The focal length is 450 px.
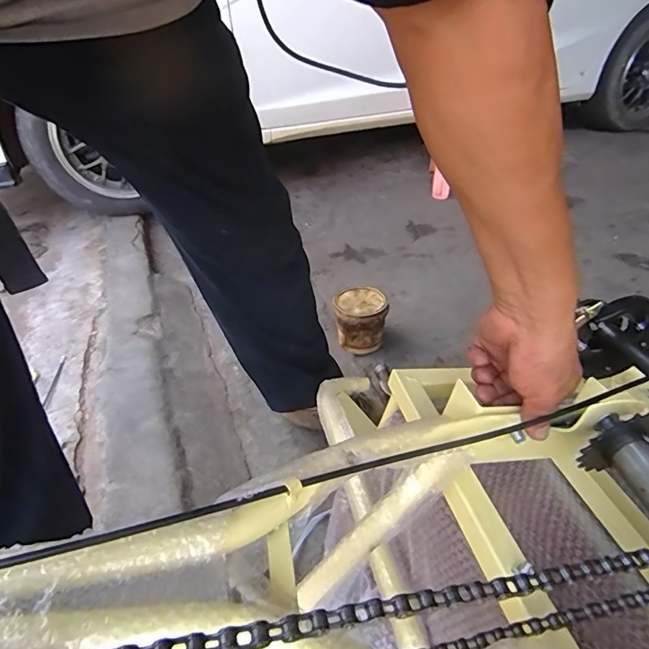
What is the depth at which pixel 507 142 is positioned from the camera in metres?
0.252

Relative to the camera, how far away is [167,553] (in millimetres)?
253

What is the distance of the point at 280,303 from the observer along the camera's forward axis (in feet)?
1.882

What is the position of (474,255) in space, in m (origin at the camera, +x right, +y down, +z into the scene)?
(0.446, -0.208, 1.340)

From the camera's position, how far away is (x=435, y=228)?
1.483 metres

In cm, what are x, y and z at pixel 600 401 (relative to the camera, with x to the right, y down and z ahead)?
(21.6, 5.9, 36.2)

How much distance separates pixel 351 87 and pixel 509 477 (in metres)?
1.219

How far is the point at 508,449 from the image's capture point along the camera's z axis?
0.429 metres

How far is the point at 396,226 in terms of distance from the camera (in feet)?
5.079

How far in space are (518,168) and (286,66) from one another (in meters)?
1.313

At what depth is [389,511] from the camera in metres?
0.393

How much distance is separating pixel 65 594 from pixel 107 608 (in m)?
0.022

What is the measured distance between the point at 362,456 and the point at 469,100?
24.0 cm

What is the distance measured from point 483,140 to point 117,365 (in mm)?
882

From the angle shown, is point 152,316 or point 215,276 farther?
point 152,316

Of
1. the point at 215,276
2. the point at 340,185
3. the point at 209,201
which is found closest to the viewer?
the point at 209,201

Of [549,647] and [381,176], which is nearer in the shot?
[549,647]

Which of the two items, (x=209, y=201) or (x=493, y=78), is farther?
(x=209, y=201)

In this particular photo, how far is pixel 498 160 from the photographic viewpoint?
0.261m

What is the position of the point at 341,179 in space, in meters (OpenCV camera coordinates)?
(0.071, -0.645, 1.960)

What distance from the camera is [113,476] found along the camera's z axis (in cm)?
72.8

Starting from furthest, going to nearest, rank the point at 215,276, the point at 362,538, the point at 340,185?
the point at 340,185, the point at 215,276, the point at 362,538

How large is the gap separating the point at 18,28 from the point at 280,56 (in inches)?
47.26
